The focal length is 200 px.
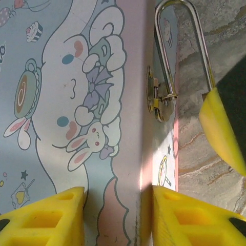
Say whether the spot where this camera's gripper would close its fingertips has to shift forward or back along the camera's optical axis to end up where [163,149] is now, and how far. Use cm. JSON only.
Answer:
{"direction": "forward", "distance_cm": 1.9}

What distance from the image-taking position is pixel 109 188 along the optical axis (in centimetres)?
8.5

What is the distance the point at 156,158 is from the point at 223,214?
39mm

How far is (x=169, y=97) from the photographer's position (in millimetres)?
103

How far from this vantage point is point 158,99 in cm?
9.8

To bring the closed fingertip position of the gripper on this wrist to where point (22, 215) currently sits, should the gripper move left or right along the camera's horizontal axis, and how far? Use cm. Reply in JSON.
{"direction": "left", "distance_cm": 3.1}

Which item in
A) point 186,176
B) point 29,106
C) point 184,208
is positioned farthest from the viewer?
point 186,176

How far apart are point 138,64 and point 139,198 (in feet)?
0.187

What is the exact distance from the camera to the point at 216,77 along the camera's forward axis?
14.2cm

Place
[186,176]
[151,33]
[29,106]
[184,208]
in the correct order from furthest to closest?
[186,176] → [29,106] → [151,33] → [184,208]

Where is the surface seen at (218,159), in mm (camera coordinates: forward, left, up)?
(134, -63, -24)

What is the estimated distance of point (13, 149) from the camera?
122 millimetres

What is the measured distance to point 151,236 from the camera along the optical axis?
0.083 meters

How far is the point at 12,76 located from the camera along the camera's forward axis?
13.1 cm

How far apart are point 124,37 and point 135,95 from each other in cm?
3.0

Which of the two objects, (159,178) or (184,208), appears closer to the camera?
(184,208)

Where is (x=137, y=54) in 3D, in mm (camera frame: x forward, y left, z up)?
(91, -7, 31)

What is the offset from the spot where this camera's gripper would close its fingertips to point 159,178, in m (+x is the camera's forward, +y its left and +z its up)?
(0.010, -0.021, 0.007)

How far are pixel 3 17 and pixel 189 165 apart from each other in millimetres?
175

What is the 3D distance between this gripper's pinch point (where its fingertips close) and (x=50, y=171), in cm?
3.9

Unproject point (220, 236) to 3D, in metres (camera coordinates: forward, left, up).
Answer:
(0.058, -0.028, -0.032)

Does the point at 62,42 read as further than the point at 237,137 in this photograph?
Yes

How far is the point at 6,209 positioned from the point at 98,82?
95 millimetres

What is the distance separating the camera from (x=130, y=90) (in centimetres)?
8.9

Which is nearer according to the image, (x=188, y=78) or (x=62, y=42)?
(x=62, y=42)

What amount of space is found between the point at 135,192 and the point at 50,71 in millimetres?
83

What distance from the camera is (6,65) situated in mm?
136
